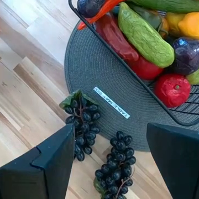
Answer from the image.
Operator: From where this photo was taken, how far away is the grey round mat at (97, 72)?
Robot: 15.9 in
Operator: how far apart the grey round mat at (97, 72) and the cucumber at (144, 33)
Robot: 5.7 in
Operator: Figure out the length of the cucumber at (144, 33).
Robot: 4.9 in
